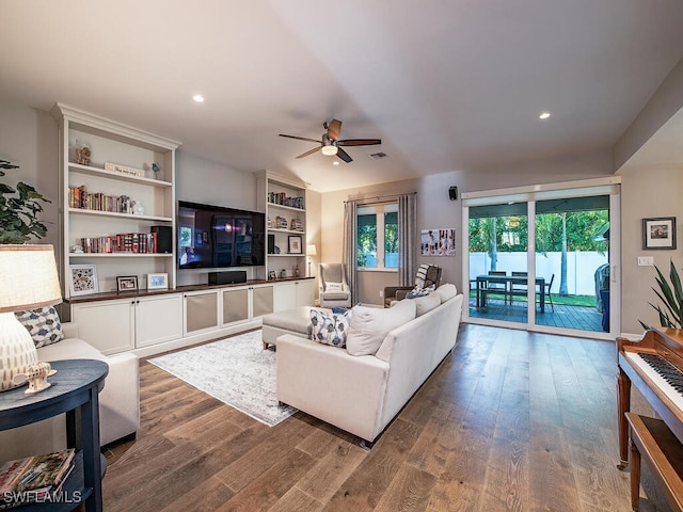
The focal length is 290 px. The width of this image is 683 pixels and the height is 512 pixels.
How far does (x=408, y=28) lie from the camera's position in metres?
1.94

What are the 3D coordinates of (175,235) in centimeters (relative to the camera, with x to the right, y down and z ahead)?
(-232, -29, 404)

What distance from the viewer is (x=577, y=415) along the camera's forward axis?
2186mm

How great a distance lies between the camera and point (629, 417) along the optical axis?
145cm

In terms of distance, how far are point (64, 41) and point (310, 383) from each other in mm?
3008

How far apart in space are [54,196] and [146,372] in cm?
222

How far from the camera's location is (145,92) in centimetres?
269

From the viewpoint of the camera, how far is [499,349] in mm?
3709

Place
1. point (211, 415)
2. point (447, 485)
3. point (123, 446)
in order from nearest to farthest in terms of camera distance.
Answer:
point (447, 485)
point (123, 446)
point (211, 415)

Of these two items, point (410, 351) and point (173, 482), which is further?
point (410, 351)

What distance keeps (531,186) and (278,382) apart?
15.4ft

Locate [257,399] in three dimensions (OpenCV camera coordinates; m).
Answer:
(-0.69, 1.19, 2.38)

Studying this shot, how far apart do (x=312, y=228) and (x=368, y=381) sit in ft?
17.0

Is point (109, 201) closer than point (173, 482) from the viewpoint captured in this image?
No

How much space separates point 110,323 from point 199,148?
8.38ft

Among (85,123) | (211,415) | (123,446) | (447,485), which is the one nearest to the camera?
(447,485)

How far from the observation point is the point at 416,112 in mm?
3074

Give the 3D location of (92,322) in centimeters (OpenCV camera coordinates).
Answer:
(-263, 71, 305)

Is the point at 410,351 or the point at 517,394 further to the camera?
the point at 517,394

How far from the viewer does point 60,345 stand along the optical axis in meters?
2.29

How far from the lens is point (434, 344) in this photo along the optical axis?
265 cm

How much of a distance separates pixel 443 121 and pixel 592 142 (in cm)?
227

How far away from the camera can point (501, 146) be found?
4.01 m
